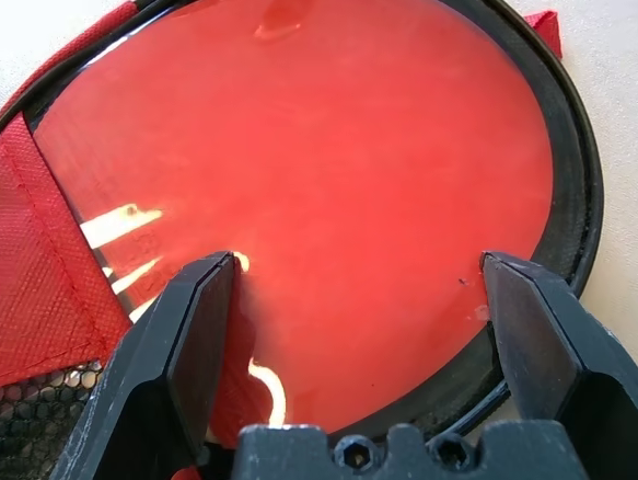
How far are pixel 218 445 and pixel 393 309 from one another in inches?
2.28

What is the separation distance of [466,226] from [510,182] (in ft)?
0.07

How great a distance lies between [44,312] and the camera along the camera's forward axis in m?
0.11

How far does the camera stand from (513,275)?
10.2 centimetres

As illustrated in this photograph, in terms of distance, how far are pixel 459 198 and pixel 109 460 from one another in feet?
0.36

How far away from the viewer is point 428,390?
4.45 inches

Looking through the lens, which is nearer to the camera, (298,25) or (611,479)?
(611,479)

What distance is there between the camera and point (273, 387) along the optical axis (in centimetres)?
11.4

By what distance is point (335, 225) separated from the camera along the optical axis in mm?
129

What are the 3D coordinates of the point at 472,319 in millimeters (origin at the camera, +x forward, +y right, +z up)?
(119, 43, -22)

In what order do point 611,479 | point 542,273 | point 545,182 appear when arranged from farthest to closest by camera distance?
1. point 545,182
2. point 542,273
3. point 611,479

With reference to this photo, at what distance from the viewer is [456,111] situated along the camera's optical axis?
14.3 cm

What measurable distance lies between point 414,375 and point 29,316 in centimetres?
10.4

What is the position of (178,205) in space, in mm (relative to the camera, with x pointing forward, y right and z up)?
(130, -42, 10)

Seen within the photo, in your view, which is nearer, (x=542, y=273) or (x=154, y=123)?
(x=542, y=273)

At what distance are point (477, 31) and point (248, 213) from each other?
108 mm

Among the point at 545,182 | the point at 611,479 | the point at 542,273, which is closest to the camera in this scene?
the point at 611,479

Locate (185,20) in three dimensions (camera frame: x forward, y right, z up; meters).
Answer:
(0.151, -0.047, 0.077)

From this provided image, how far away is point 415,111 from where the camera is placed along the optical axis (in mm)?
143

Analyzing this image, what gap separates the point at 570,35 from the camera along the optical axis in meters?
0.16

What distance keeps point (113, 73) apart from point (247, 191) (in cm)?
6.2

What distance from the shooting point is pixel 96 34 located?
0.15 m
